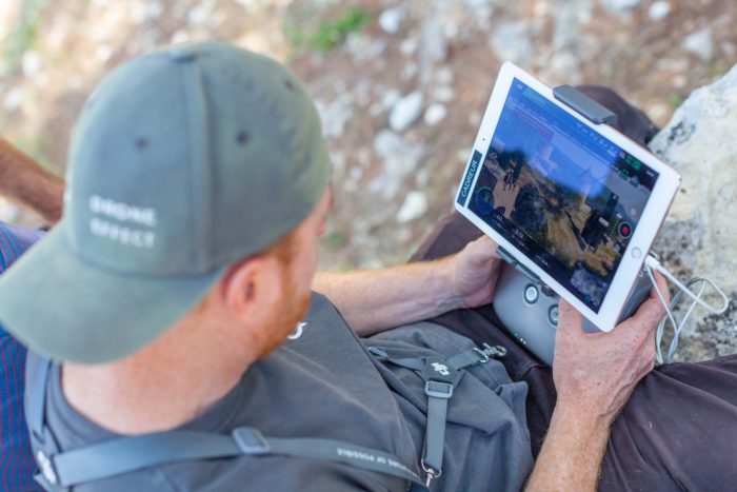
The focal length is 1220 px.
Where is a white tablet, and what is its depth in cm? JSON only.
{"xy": [565, 195], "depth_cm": 123.9}
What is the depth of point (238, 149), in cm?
98.7
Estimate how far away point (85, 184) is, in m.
0.991
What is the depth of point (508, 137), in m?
1.290
